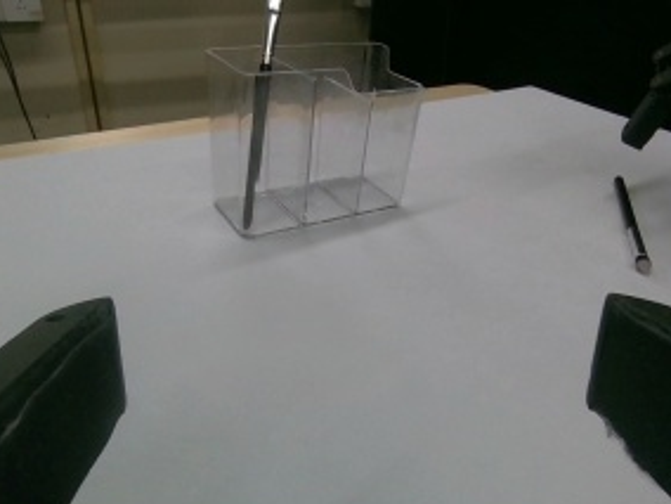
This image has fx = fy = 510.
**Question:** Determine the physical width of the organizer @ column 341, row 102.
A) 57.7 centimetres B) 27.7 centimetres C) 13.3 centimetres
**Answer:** C

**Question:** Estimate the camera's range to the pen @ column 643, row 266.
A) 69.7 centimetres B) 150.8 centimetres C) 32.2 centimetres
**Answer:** C

